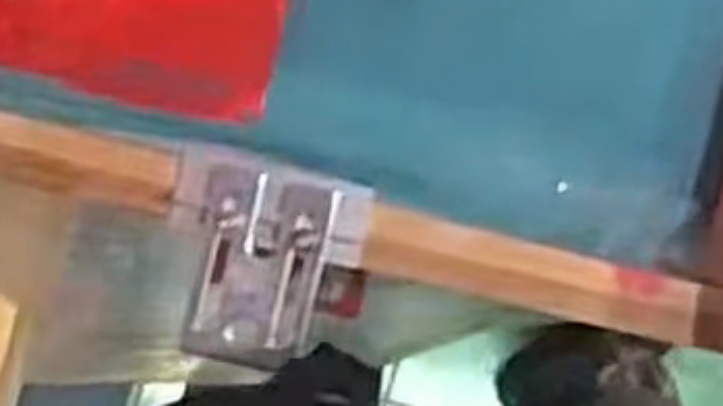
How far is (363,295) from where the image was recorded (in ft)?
2.211

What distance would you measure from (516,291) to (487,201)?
0.186 ft

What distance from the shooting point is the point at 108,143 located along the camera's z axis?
59.3 centimetres

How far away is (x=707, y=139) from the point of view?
0.631 metres

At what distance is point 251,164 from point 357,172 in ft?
0.213

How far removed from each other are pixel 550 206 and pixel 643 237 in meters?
0.046

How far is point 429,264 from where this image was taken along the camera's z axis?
23.75 inches

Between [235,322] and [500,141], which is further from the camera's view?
[500,141]

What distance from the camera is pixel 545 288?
23.56 inches

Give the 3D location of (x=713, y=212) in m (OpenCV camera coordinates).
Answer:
(0.164, 0.004, 0.632)

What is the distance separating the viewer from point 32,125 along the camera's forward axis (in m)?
0.593

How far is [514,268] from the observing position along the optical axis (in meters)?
0.599

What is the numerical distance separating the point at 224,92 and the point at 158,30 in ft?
0.132

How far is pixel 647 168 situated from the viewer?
0.635 meters

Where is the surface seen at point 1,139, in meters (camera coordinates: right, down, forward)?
(-0.148, -0.026, 0.580)

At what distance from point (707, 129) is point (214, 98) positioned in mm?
227

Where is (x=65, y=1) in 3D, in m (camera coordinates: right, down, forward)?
(-0.132, -0.090, 0.626)

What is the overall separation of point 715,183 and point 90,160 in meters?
0.282

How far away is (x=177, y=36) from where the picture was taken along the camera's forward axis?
62.8 centimetres
